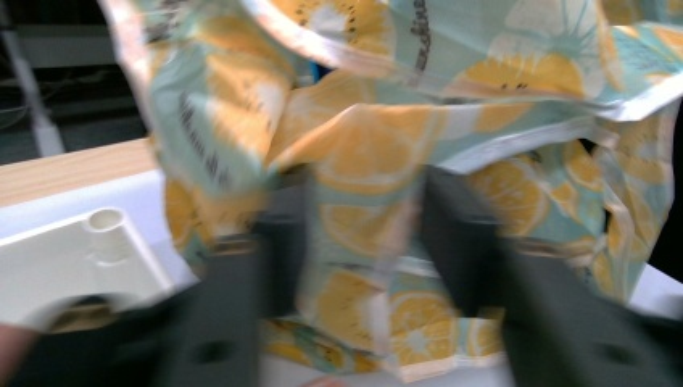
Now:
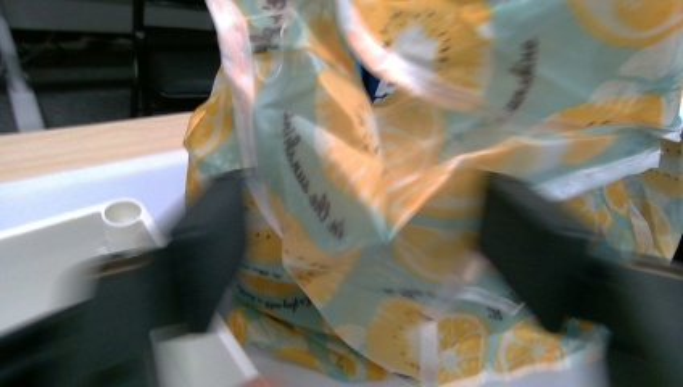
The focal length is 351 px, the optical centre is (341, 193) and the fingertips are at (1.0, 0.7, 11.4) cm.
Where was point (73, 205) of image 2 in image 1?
[64, 217]
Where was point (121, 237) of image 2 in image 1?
[108, 243]
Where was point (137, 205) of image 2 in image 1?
[119, 212]
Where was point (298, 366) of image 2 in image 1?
[286, 360]
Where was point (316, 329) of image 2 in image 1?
[301, 323]
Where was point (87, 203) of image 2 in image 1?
[75, 215]
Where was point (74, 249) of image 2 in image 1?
[63, 255]
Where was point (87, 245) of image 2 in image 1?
[75, 252]
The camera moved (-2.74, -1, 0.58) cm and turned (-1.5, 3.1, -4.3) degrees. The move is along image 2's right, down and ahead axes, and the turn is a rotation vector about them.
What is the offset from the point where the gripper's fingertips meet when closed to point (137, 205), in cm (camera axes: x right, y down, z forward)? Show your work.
In image 1: (119, 212)
Lens distortion: small
With the camera's turn undone = (119, 212) rotated by (1.5, -3.1, 4.3) degrees = (91, 185)
Disparity in x = 91 - 137 = -46 px
Pixels from centre = 91 - 341 = -250 px
Depth = (focal length * move right - pixels from centre * move ahead) / disparity = (351 * (-2.74) - (-250) * 0.58) / (-46) = (-961.74 - (-145)) / (-46) = -816.74 / (-46) = 17.8 cm
Right of the camera = (x - centre x) * depth / focal length = (137 - 341) * 17.8 / 351 = -10.3 cm
Down from the camera = (y - centre y) * depth / focal length = (205 - 193) * 17.8 / 351 = 0.6 cm
Offset = (right, down, depth) - fingertips = (-10.3, 0.6, 17.8) - (1.0, 0.7, 11.4) = (-11.3, -0.1, 6.4) cm
Between the fingers? no
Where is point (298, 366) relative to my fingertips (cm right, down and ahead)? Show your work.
In image 1: (286, 360)
Lens distortion: small
With the camera's turn undone = (286, 360) rotated by (1.5, -3.1, 4.3) degrees = (255, 345)
Disparity in x = 255 - 298 = -43 px
Pixels from centre = 255 - 341 = -86 px
Depth = (focal length * move right - pixels from centre * move ahead) / disparity = (351 * (-2.74) - (-86) * 0.58) / (-43) = (-961.74 - (-49.88)) / (-43) = -911.86 / (-43) = 21.2 cm
Right of the camera = (x - centre x) * depth / focal length = (298 - 341) * 21.2 / 351 = -2.6 cm
Down from the camera = (y - centre y) * depth / focal length = (366 - 193) * 21.2 / 351 = 10.4 cm
Offset = (right, down, depth) - fingertips = (-2.6, 10.4, 21.2) - (1.0, 0.7, 11.4) = (-3.6, 9.7, 9.8) cm
Between the fingers? no
